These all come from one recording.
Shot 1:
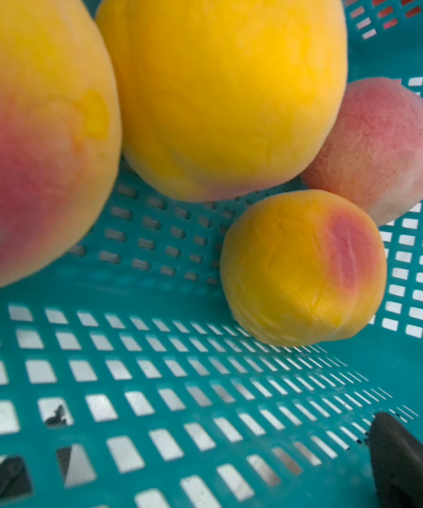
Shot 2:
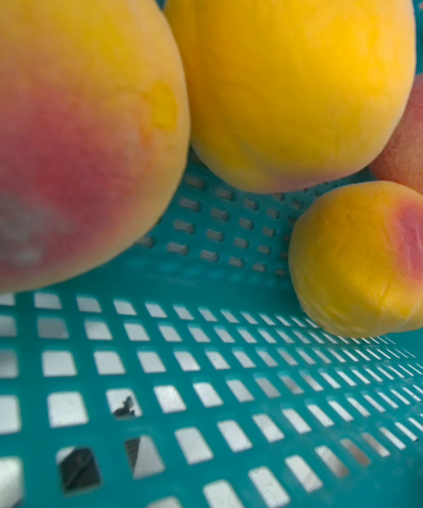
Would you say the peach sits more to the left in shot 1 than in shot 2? yes
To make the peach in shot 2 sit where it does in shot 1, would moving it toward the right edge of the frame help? no
